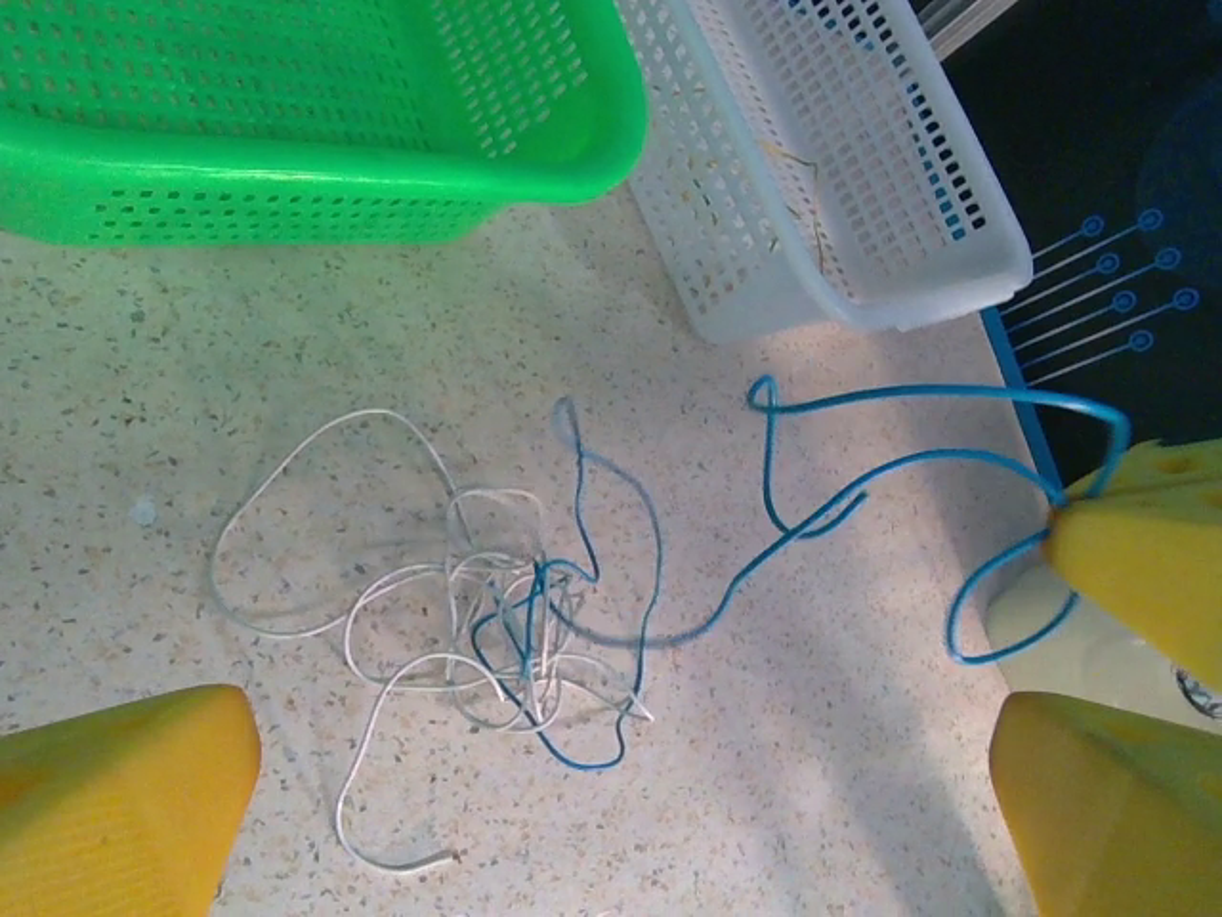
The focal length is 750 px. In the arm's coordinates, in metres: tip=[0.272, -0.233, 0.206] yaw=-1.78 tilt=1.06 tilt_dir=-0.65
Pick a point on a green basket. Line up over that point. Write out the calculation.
Green basket: at (350, 86)
Spot straight below the gripper: (262, 769)
Error right in the picture ≈ -0.020 m, after correcting for the viewing angle (in raw pixels, the point is right of the landing spot)
Error up in the picture ≈ 0.287 m
Picture right, in the arm's axes = (cos(yaw), sin(yaw)) = (cos(-1.78), sin(-1.78)) = (-0.208, -0.978)
Picture up, in the arm's axes = (-sin(yaw), cos(yaw)) = (0.978, -0.208)
Move = error right * picture right + error up * picture up = -0.020 * (-0.208, -0.978) + 0.287 * (0.978, -0.208) = (0.285, -0.040) m
New position = tip + move = (0.272, -0.233) + (0.285, -0.040) = (0.557, -0.273) m
Length of the move = sqrt(0.285^2 + (-0.040)^2) = 0.288 m
Lined up before the move (within 0.02 m)? 0.288 >= 0.02, so no
